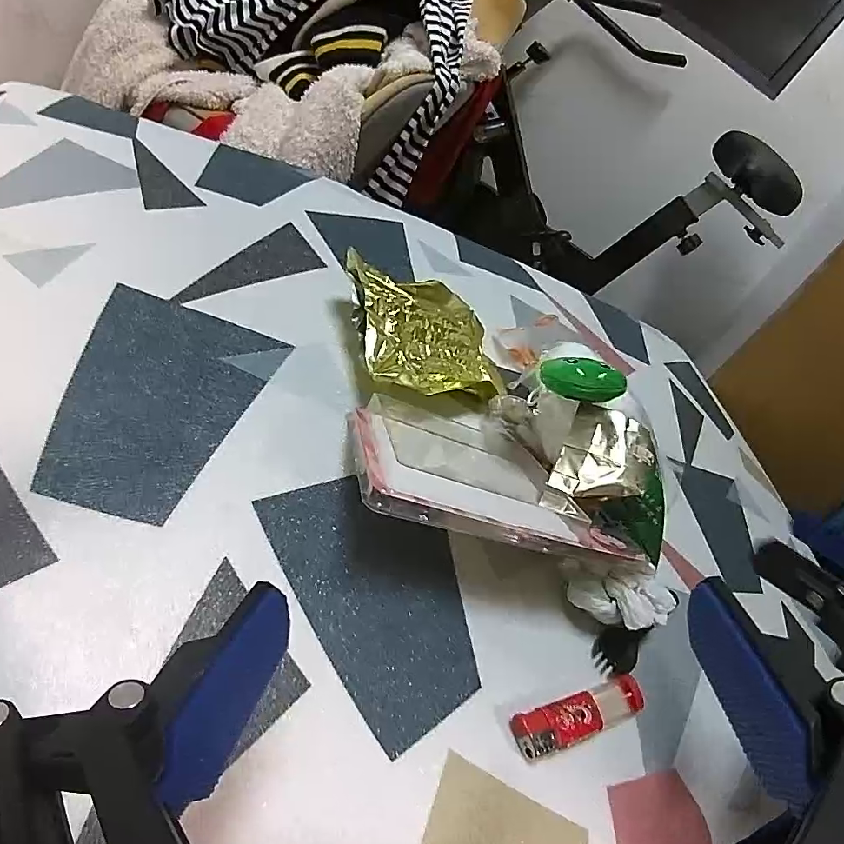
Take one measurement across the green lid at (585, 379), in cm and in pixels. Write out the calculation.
Physical size ≈ 5.0 cm
Edge pixels: (538, 374), (626, 385)
Size in the image = sqrt((626 - 538)^2 + (385 - 374)^2) = 89 px
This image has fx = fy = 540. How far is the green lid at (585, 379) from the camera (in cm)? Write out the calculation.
Distance = focal length * physical size / size in the image = 540 * 5.0 / 89 = 30.3 cm
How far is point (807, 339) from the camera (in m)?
0.658
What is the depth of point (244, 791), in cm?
14.3
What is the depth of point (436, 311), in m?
0.352
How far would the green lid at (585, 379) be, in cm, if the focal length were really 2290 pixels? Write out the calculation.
Distance = focal length * physical size / size in the image = 2290 * 5.0 / 89 = 128.7 cm
